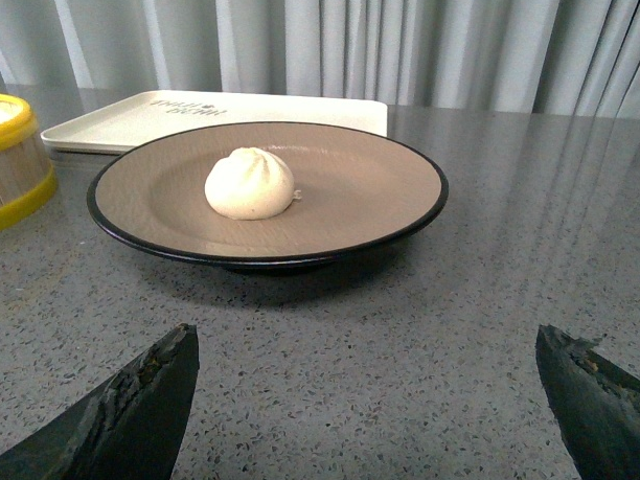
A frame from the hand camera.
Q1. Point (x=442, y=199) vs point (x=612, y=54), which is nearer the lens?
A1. Point (x=442, y=199)

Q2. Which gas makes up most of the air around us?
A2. Nitrogen

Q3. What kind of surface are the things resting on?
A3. A grey speckled tabletop

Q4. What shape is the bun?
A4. It is a rounded dome with pleats gathered at the top.

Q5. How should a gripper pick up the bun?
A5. Close gently around its sides so that it doesn't get squashed.

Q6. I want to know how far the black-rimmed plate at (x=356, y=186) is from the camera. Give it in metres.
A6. 0.309 m

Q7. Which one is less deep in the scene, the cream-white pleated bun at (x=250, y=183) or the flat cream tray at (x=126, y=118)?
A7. The cream-white pleated bun

